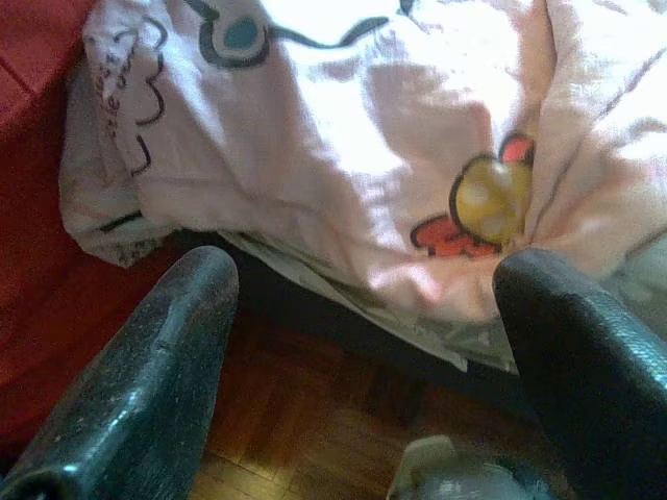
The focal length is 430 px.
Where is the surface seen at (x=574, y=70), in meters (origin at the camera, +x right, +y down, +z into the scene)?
(0.113, -0.084, 0.197)

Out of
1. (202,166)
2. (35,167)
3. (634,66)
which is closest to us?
(634,66)

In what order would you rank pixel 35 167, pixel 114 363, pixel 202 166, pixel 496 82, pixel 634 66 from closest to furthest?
1. pixel 114 363
2. pixel 634 66
3. pixel 496 82
4. pixel 202 166
5. pixel 35 167

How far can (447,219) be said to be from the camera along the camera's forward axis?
241 millimetres

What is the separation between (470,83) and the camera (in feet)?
0.755

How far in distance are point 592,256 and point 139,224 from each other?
0.378 metres

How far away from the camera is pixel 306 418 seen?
566 millimetres

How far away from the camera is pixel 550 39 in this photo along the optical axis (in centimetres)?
24.2

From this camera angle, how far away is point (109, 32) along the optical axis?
31.8cm

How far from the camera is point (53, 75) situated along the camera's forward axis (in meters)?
0.330

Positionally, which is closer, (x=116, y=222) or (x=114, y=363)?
(x=114, y=363)

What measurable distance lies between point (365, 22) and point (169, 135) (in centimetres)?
14.8

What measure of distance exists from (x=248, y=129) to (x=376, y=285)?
0.410 feet

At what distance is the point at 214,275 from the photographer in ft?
0.288

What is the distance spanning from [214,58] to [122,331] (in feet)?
0.822

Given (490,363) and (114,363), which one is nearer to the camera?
(114,363)

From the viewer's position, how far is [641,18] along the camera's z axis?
0.198 m

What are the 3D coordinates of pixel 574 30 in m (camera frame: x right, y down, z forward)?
(0.119, -0.108, 0.207)

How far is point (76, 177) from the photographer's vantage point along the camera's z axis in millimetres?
376

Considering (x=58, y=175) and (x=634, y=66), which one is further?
(x=58, y=175)

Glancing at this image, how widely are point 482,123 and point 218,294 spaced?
18.5cm

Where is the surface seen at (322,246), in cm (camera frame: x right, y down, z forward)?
(-0.8, -0.2, 27.4)

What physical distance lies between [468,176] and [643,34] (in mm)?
99
